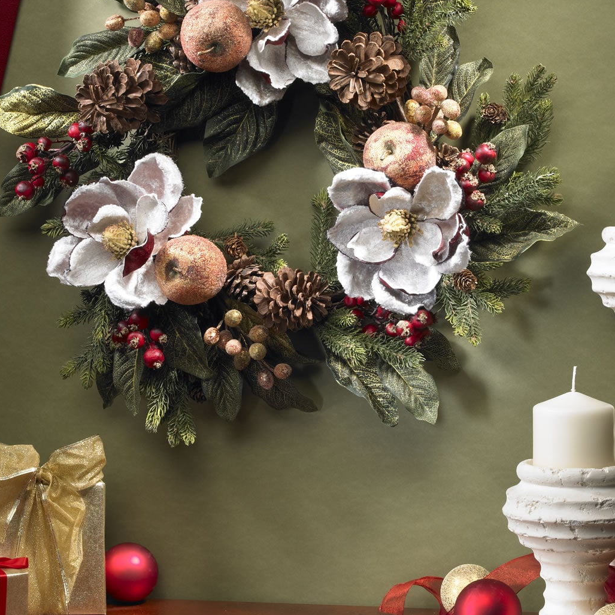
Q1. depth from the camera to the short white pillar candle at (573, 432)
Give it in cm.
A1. 126.7cm

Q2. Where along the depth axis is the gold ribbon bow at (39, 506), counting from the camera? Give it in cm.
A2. 140.3cm

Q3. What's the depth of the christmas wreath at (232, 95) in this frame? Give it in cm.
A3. 147.0cm

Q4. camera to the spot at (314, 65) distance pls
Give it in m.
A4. 1.431m

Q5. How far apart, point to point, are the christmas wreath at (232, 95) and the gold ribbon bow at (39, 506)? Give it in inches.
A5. 18.3in

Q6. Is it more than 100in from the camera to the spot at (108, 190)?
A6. no

